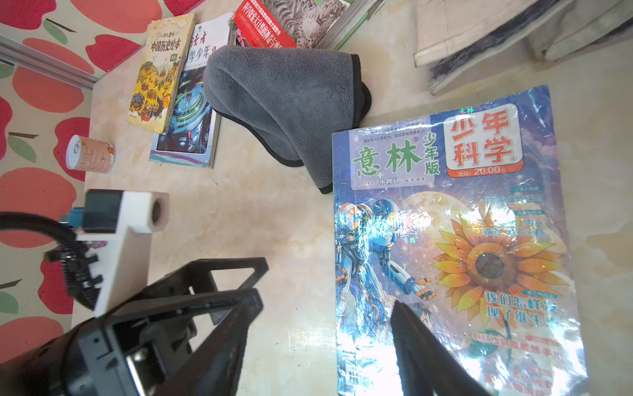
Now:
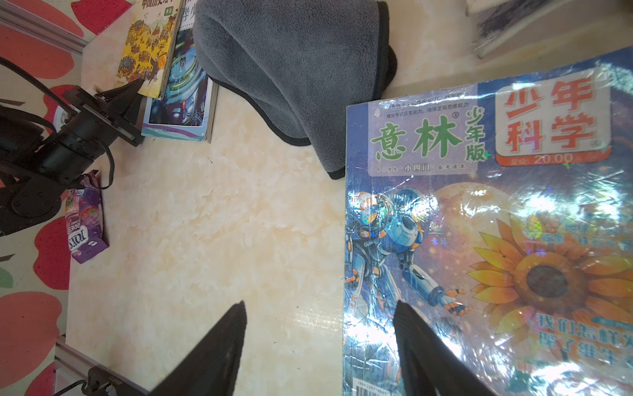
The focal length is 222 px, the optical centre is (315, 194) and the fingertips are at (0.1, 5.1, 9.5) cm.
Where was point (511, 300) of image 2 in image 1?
[466, 283]
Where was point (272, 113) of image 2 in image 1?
[270, 140]
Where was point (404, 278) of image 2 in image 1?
[383, 272]
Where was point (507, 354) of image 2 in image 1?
[466, 328]
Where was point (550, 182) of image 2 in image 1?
[486, 188]
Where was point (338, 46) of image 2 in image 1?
[322, 89]
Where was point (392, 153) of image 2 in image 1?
[369, 171]
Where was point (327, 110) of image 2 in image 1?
[316, 136]
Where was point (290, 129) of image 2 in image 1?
[286, 152]
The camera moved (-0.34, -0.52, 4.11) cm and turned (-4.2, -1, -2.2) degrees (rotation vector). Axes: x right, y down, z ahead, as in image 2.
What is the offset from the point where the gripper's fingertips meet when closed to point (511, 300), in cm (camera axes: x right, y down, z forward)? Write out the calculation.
In image 1: (466, 283)
Lens distortion: small
With the camera's turn undone = (466, 283) rotated by (4.2, 1, 2.2) degrees = (464, 271)
Parallax in x = 464 - 511 = -47 px
Pixels from centre = 464 - 315 = 149 px
Depth = (focal length * move right - pixels from centre * move ahead) / parallax = (222 * (-0.34) - 149 * 4.11) / (-47) = (-75.48 - 612.39) / (-47) = -687.87 / (-47) = 14.6 cm
Right of the camera: about 12.9 cm
Down from the camera: about 6.5 cm
From the fingertips = (right, down, depth) - fingertips = (12.9, 6.5, 14.6) - (0.1, 5.1, 9.5) = (12.8, 1.4, 5.1) cm
Between the fingers? no
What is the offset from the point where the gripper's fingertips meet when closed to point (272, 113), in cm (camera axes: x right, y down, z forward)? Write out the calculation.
In image 1: (270, 140)
Lens distortion: small
With the camera's turn undone = (270, 140) rotated by (4.2, 1, 2.2) degrees = (276, 121)
Parallax in y = 121 - 113 = 8 px, too small to triangulate
Depth by eye: about 26.6 cm
Right of the camera: about -5.1 cm
Down from the camera: about -9.1 cm
From the fingertips = (right, down, depth) - fingertips = (-5.1, -9.1, 26.6) - (0.1, 5.1, 9.5) = (-5.2, -14.2, 17.1) cm
Between the fingers? no
